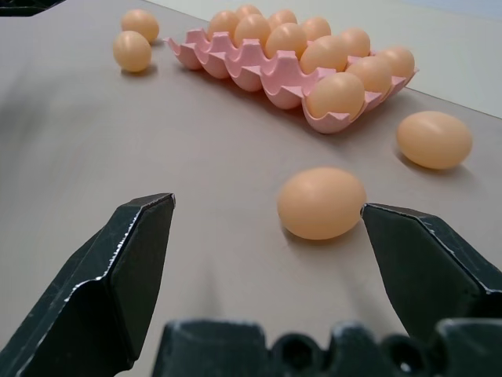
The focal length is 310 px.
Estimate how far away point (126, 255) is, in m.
0.06
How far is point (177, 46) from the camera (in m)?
0.34
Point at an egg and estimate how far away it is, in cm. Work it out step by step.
Position in the image: (321, 200)
Edges: (321, 167), (321, 239)
Size in pixels = 239 - 167 = 72 px
Actual size ~ 3.9 cm
Depth = focal length * actual size / size in pixels = 310 * 3.9 / 72 = 16.8 cm
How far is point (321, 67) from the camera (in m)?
0.27
